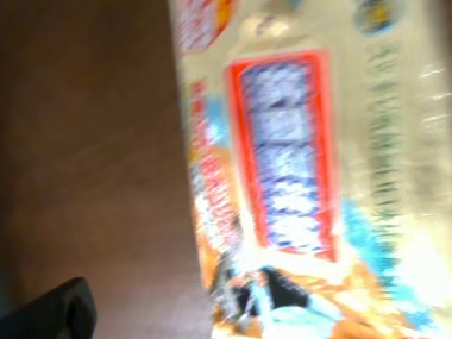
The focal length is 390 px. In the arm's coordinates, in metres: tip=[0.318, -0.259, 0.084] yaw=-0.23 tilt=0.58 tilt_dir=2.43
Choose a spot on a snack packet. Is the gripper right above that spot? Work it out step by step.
Snack packet: at (320, 104)
Going straight down, the gripper lands at: (384, 203)
Gap right in the image ≈ -0.032 m
Gap up in the image ≈ 0.043 m
Image right, in the arm's axes = (cos(yaw), sin(yaw)) = (cos(-0.23), sin(-0.23)) = (0.974, -0.228)
Image up, in the arm's axes = (-sin(yaw), cos(yaw)) = (0.228, 0.974)
Move = gap right * image right + gap up * image up = -0.032 * (0.974, -0.228) + 0.043 * (0.228, 0.974) = (-0.021, 0.049) m
Goal = tip + move = (0.318, -0.259) + (-0.021, 0.049) = (0.297, -0.210) m
Length of the move = sqrt((-0.021)^2 + 0.049^2) = 0.053 m
Lined up (within 0.02 m)? 0.053 >= 0.02, so no
